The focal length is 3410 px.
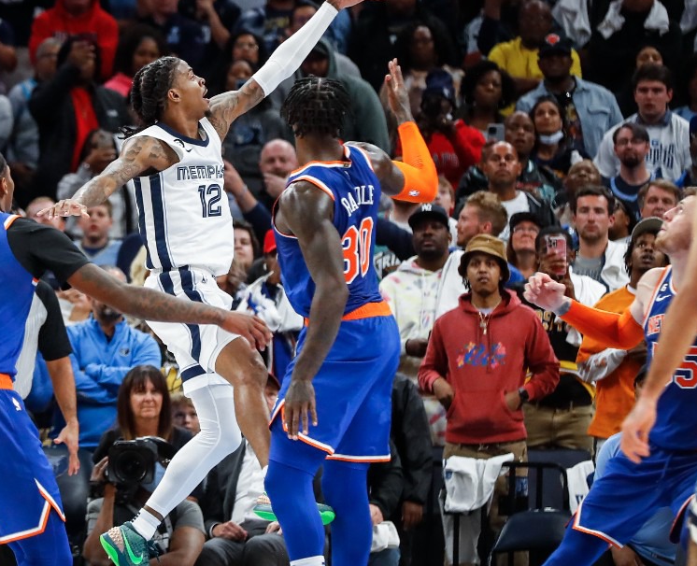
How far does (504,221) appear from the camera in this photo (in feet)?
79.8

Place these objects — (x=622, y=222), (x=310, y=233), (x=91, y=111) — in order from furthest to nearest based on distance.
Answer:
(x=91, y=111), (x=622, y=222), (x=310, y=233)

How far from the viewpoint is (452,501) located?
69.4 feet

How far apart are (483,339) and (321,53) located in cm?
674

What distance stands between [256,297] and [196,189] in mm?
5229

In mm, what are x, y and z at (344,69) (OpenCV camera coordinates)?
(-35, -1793, 28607)

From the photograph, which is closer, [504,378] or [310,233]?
[310,233]

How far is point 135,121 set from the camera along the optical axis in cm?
2823

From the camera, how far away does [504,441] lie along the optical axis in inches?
845

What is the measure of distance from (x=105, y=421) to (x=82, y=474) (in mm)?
940

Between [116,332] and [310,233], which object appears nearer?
[310,233]

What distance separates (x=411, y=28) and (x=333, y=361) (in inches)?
567

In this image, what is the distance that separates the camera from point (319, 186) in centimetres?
1555

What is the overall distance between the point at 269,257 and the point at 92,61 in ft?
20.6

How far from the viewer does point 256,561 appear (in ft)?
68.2

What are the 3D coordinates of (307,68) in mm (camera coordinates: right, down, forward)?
(-338, -1784, 28342)

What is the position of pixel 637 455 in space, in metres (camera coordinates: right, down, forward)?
(1.03, 0.61, 12.12)

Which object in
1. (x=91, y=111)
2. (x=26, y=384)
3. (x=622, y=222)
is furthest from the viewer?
(x=91, y=111)

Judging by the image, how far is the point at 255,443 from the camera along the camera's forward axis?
57.8 ft

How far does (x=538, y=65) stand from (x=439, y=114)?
2.31 metres

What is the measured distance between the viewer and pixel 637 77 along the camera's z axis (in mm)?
27445

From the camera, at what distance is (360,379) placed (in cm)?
1592

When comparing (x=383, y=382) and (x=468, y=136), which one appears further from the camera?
(x=468, y=136)
